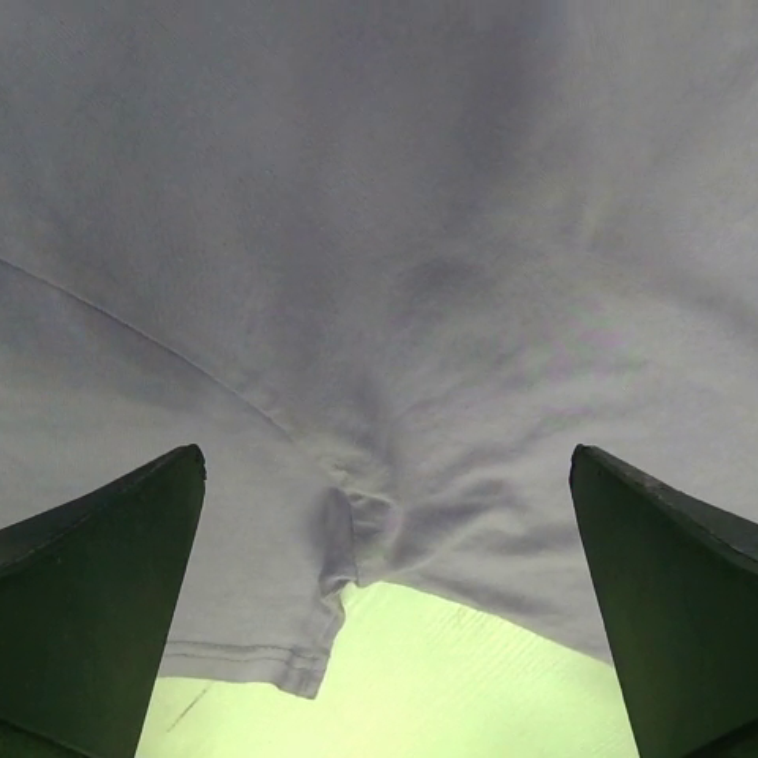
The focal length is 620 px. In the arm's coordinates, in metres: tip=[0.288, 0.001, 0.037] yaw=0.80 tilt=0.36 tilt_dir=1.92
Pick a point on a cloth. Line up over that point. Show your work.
Cloth: pixel (405, 237)
Spot straight below the gripper: (364, 392)
Error right in the image ≈ 0.011 m
Error up in the image ≈ 0.044 m
Image right, in the arm's axes = (cos(yaw), sin(yaw)) = (cos(0.80), sin(0.80)) = (0.697, 0.717)
Image up, in the arm's axes = (-sin(yaw), cos(yaw)) = (-0.717, 0.697)
Move = error right * image right + error up * image up = 0.011 * (0.697, 0.717) + 0.044 * (-0.717, 0.697) = (-0.024, 0.039) m
New position = tip + move = (0.288, 0.001) + (-0.024, 0.039) = (0.264, 0.040) m
Distance to move = sqrt((-0.024)^2 + 0.039^2) = 0.046 m
Lined up to begin with (within 0.02 m)? 0.046 >= 0.02, so no
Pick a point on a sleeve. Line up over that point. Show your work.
Sleeve: pixel (262, 592)
Spot straight below the gripper: (364, 392)
Error right in the image ≈ -0.037 m
Error up in the image ≈ -0.081 m
Image right, in the arm's axes = (cos(yaw), sin(yaw)) = (cos(0.80), sin(0.80)) = (0.697, 0.717)
Image up, in the arm's axes = (-sin(yaw), cos(yaw)) = (-0.717, 0.697)
Move = error right * image right + error up * image up = -0.037 * (0.697, 0.717) + (-0.081) * (-0.717, 0.697) = (0.032, -0.083) m
New position = tip + move = (0.288, 0.001) + (0.032, -0.083) = (0.320, -0.082) m
Distance to move = sqrt(0.032^2 + (-0.083)^2) = 0.089 m
Lined up to begin with (within 0.02 m)? 0.089 >= 0.02, so no
